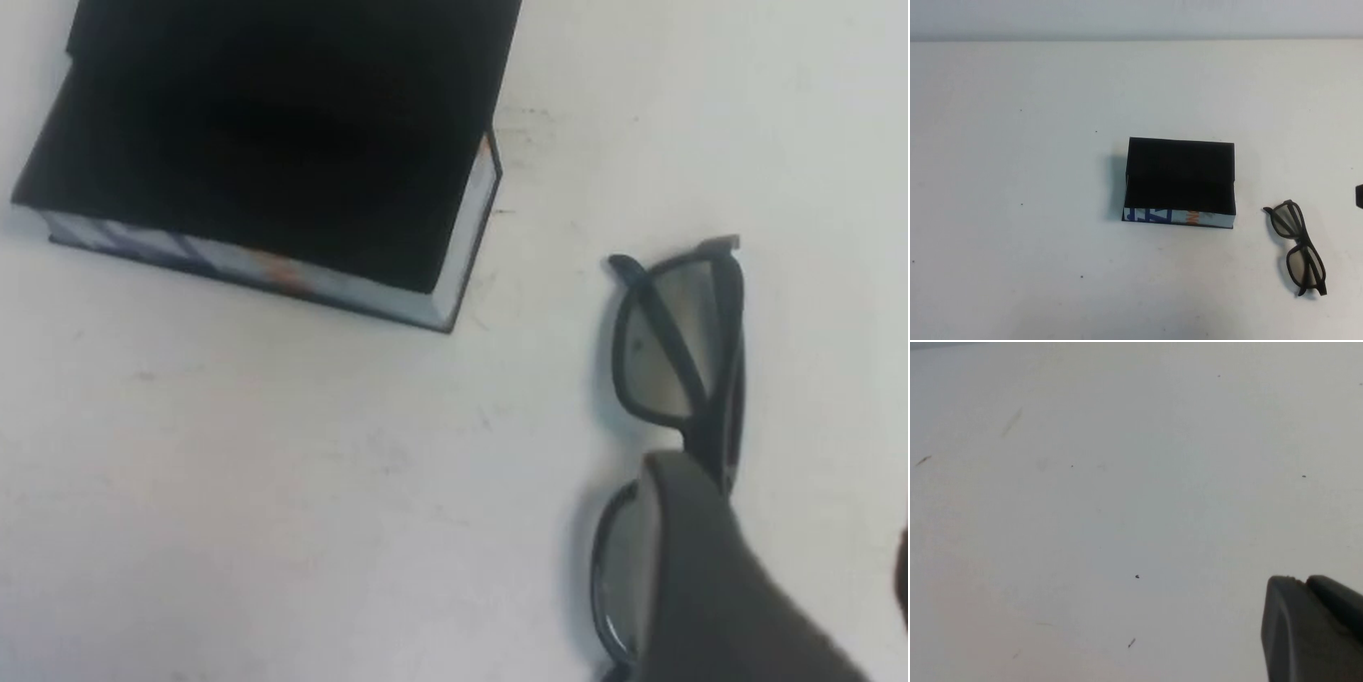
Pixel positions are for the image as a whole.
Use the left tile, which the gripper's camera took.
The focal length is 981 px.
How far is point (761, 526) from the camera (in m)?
0.314
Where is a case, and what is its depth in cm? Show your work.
Location: (274, 114)
Endpoints: (70, 37), (493, 135)
Apparent size = √((493 - 70)² + (135 - 37)²) = 434 px
True size ≈ 16.1 cm
Distance = focal length · true size / apparent size = 981 · 16.1 / 434 = 36.4 cm
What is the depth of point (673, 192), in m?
0.357
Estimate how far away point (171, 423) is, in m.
0.368
